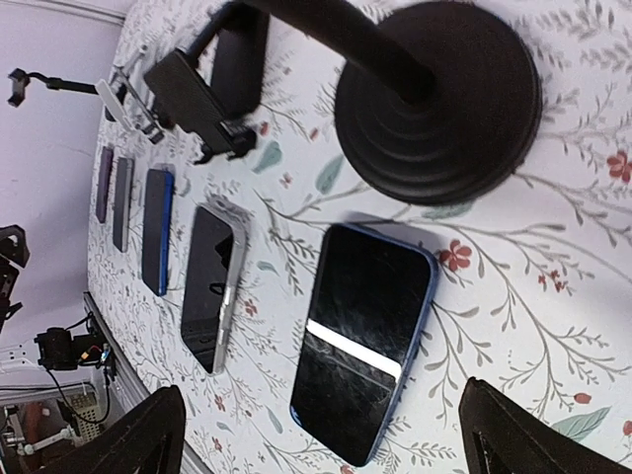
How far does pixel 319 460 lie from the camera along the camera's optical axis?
0.210m

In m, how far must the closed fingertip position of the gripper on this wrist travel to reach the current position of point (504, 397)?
0.054

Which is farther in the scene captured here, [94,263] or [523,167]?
[94,263]

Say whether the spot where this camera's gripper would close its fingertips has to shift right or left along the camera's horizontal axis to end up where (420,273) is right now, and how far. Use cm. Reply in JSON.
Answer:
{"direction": "right", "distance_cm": 4.7}

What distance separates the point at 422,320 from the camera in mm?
155

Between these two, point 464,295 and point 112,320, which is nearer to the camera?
point 464,295

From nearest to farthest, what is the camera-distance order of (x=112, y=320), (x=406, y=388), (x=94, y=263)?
1. (x=406, y=388)
2. (x=112, y=320)
3. (x=94, y=263)

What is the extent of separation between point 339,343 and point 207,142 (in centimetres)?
19.2

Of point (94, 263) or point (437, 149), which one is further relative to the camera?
point (94, 263)

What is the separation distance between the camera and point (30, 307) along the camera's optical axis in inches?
25.26

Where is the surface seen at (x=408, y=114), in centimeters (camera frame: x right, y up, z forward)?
(4.3, 5.8, 15.1)

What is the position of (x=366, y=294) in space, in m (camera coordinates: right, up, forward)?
(0.026, -0.031, 0.174)

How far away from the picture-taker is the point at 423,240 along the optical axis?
0.164m

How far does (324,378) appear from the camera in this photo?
0.641ft

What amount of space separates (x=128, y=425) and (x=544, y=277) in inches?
6.34

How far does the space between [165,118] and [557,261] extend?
1.268 feet

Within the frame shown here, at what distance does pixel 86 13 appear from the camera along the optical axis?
1.867 ft

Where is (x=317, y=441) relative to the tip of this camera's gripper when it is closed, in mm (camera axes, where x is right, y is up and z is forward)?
(-1, -96, 118)

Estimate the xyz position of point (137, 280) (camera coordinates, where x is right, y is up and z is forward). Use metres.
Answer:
(-0.256, -0.065, 0.431)

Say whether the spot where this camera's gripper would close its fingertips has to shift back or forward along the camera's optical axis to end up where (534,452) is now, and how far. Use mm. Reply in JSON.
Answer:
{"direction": "back", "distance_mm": 39}

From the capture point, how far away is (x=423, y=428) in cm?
16.0

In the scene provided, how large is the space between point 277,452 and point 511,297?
221 millimetres

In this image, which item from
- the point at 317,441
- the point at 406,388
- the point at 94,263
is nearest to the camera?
the point at 406,388

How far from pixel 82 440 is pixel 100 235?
2.502 ft

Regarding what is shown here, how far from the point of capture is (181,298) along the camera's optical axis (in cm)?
33.5

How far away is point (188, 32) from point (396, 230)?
367 millimetres

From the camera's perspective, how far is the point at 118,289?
19.97 inches
